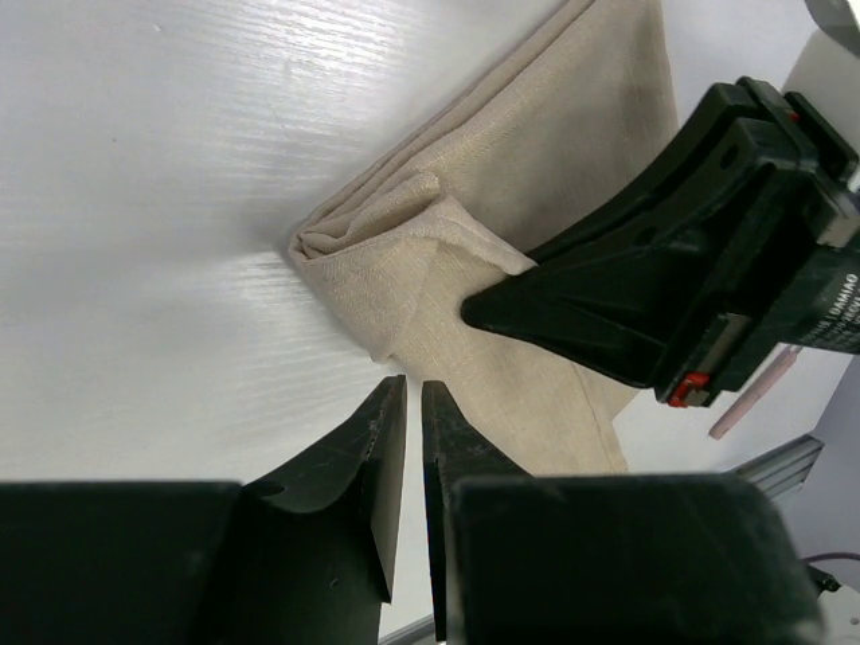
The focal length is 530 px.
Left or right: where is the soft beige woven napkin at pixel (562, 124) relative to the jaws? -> Pretty sure it's right.
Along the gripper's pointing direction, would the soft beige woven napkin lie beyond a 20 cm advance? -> No
